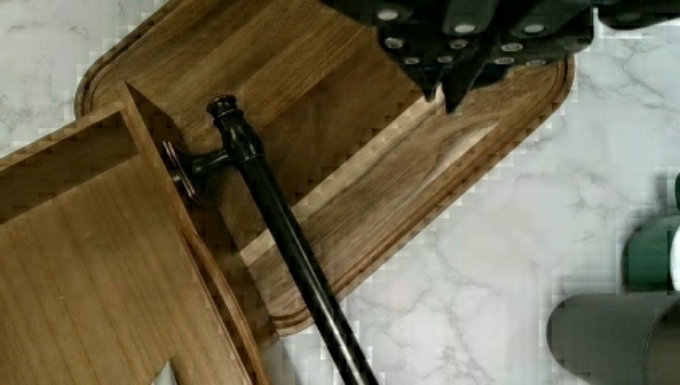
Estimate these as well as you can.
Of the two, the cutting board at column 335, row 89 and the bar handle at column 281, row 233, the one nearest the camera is the bar handle.
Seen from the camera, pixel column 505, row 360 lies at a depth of 427 millimeters.
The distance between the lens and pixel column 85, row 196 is 420 millimeters.
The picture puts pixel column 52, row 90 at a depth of 466 millimeters.
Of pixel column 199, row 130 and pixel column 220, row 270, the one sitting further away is pixel column 199, row 130.
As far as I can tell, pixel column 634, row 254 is 422 millimeters from the camera.
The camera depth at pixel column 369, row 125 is 444 millimeters.
